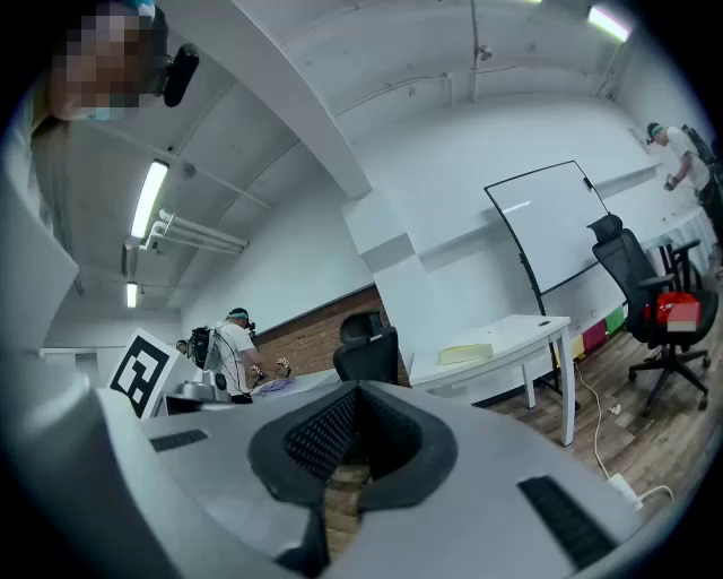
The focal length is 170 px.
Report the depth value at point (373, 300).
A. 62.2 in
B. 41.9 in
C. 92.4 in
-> A.
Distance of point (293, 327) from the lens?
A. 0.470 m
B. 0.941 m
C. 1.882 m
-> C.
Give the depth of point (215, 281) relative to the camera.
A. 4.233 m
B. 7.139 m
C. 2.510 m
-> C.
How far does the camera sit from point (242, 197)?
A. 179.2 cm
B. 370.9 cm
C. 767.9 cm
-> A.
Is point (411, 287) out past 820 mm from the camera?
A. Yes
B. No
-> A.
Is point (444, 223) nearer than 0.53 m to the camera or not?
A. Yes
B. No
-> B.
